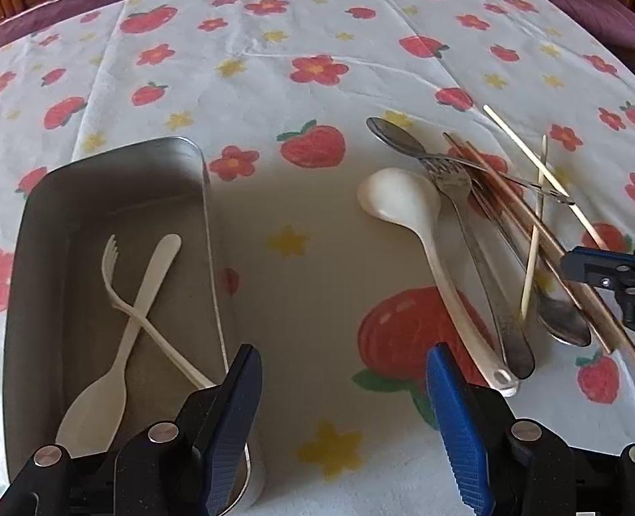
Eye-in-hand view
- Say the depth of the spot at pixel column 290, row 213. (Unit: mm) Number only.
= 268
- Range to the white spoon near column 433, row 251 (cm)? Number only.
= 23.9
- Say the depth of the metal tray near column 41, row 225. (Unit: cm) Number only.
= 22.1
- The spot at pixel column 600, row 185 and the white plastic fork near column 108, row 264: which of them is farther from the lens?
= spot at pixel column 600, row 185
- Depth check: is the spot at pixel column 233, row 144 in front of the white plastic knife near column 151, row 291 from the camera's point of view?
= no
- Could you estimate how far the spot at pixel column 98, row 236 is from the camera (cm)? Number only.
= 25.8
